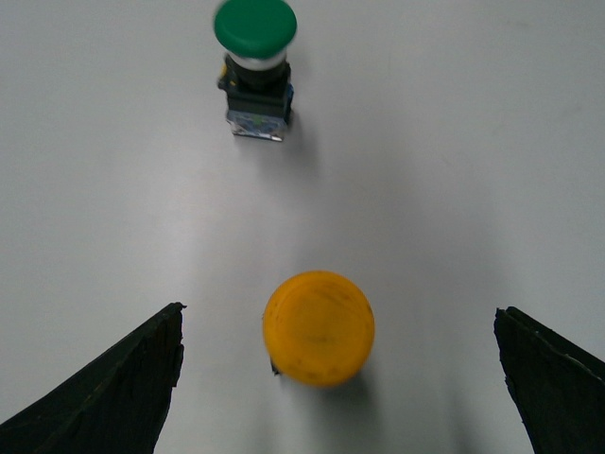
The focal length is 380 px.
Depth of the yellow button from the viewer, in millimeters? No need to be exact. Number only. 120
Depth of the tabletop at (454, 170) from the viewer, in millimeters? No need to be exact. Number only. 233
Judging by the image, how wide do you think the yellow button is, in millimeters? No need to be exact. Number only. 36
